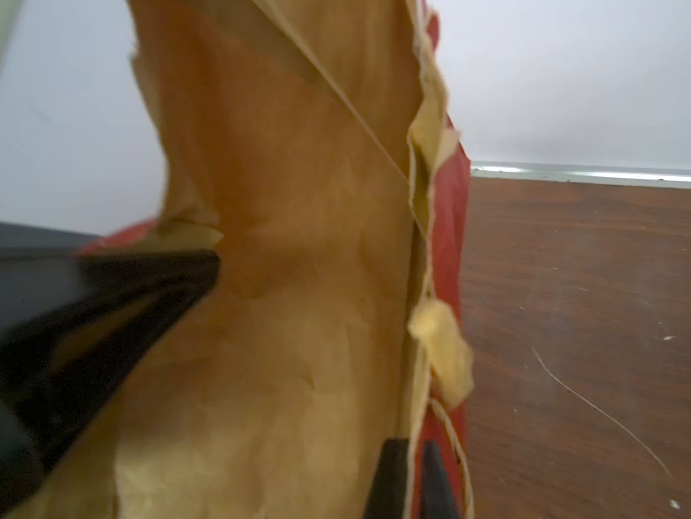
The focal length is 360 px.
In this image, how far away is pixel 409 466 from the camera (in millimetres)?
71

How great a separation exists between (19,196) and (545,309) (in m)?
0.635

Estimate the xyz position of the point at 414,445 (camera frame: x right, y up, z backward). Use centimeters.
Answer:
(1.5, -3.7, -7.7)

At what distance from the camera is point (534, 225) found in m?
0.452

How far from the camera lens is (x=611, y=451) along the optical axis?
293 mm

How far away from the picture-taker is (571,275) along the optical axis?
1.289ft

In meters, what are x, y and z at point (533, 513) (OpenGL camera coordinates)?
(0.157, -0.197, -0.292)

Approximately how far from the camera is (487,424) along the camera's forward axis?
13.44 inches

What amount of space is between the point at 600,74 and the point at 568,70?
0.034 m

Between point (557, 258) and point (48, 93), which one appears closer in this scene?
point (557, 258)

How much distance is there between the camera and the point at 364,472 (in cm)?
8.2

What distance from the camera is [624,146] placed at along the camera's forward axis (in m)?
0.414

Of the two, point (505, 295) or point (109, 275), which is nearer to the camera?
point (109, 275)

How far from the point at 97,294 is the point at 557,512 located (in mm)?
353

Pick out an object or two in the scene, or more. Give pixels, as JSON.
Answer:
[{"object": "bag", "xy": [291, 311]}]

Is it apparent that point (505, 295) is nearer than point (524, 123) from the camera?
Yes

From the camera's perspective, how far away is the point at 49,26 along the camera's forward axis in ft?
1.536

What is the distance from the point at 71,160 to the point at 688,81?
0.745 meters
